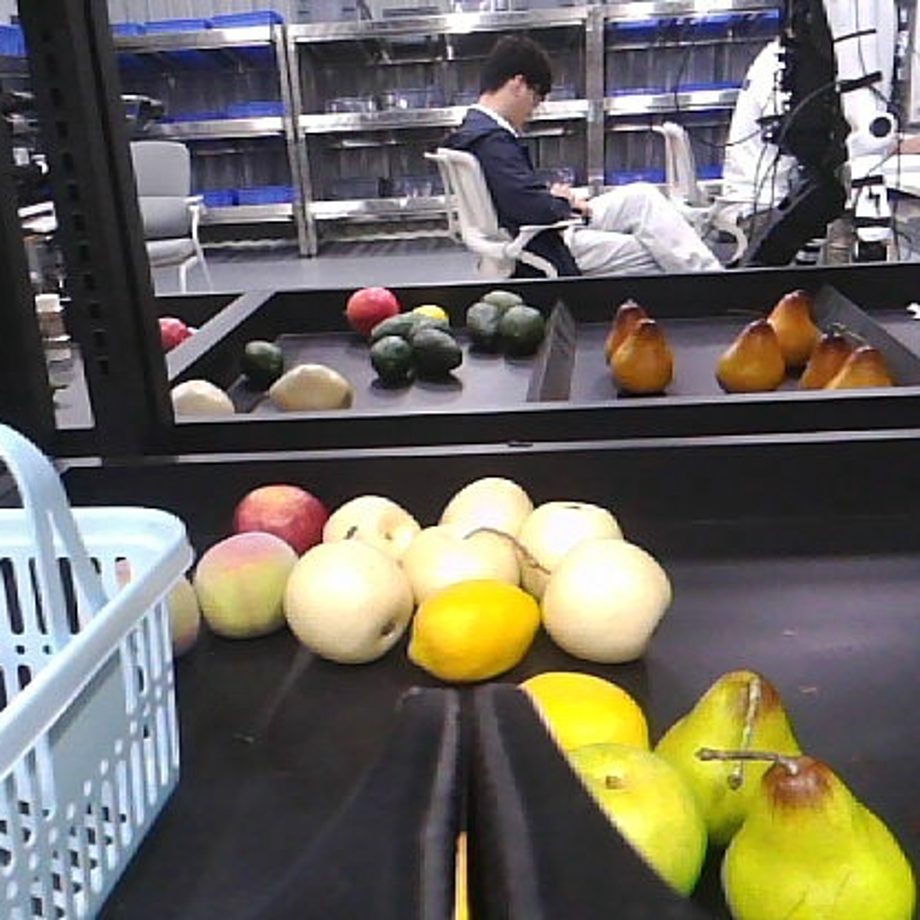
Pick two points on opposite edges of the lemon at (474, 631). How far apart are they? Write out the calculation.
Physical size ≈ 8.1 cm
Edges: (412, 631), (536, 631)
Apparent size = 536 - 412 = 124 px
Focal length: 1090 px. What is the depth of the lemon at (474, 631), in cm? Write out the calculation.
Distance from the camera = focal length × physical size / apparent size = 1090 × 8.1 / 124 = 71.2 cm
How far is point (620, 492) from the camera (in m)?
0.935
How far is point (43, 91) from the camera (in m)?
0.879
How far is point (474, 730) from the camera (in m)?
0.105
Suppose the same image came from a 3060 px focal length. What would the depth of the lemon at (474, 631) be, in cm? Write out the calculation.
Distance from the camera = focal length × physical size / apparent size = 3060 × 8.1 / 124 = 199.9 cm
